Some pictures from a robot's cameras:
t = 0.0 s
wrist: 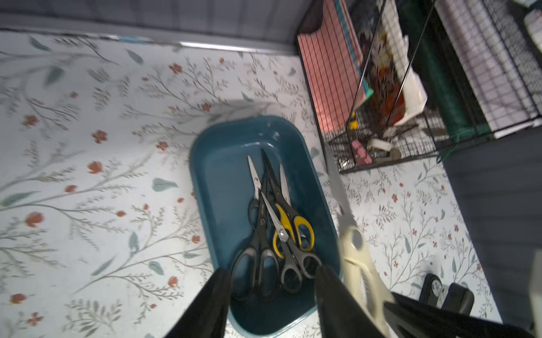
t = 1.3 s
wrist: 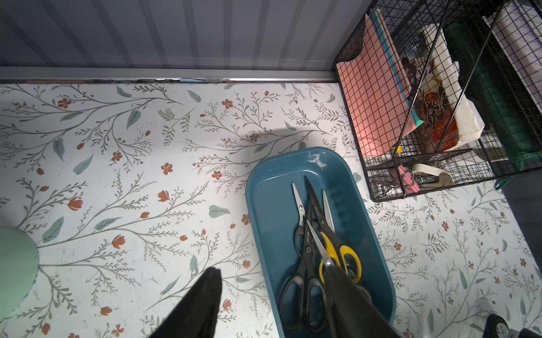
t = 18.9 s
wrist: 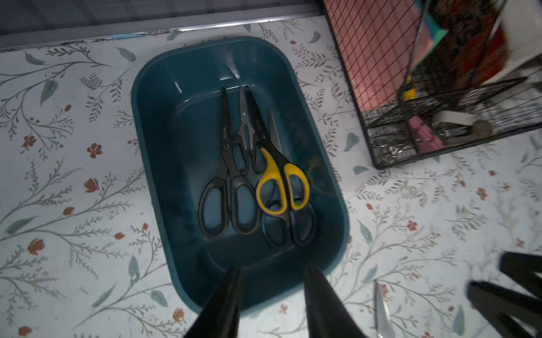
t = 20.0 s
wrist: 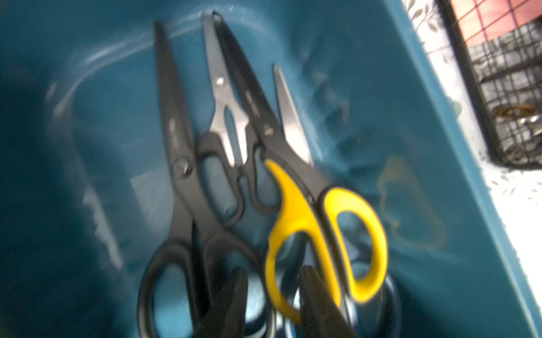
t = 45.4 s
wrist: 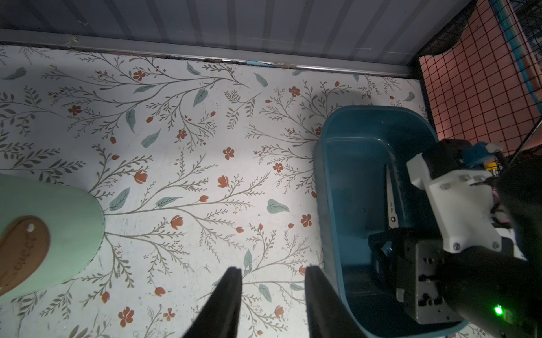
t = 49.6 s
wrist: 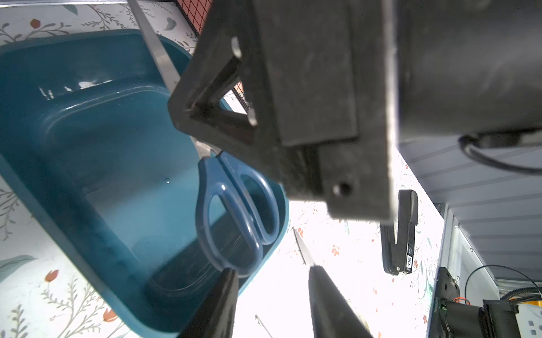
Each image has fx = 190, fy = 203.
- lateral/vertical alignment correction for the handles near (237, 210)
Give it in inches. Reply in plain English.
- Shift it 0.8 inches to the left and 0.6 inches up.
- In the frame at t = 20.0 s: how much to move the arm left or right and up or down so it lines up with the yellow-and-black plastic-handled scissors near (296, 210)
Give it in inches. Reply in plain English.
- Slide 0.5 inches to the right and 1.3 inches up.
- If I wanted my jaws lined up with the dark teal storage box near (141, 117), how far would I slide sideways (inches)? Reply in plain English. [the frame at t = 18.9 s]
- 4.7 inches to the left to line up with the dark teal storage box near (141, 117).
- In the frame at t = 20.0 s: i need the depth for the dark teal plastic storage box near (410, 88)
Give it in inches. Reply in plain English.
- It's roughly 2.3 inches from the lens.
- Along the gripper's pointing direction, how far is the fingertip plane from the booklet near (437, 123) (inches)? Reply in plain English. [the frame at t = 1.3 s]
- About 10.3 inches, forward only.
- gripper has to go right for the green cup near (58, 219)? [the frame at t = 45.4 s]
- No.
